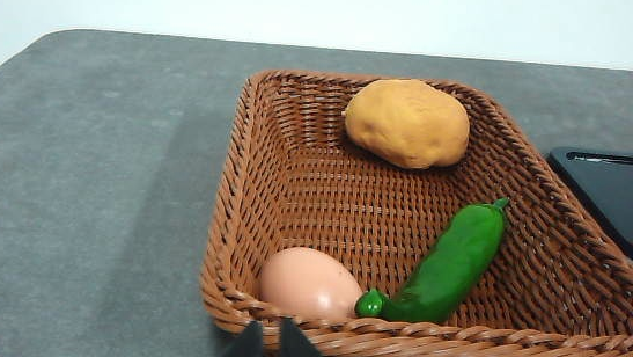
Would the orange-yellow fruit @ 407,123 make it through a 15 cm-wide passage? True or false?
Answer: true
distance camera the wicker basket @ 274,140
Answer: About 40.7 cm from the camera.
How far away from the viewer does the egg @ 308,283 sit?
Answer: The egg @ 308,283 sits about 25.1 cm away.
What's the distance from my viewpoint to the green pepper @ 447,264?
Answer: It's 28.1 cm away.
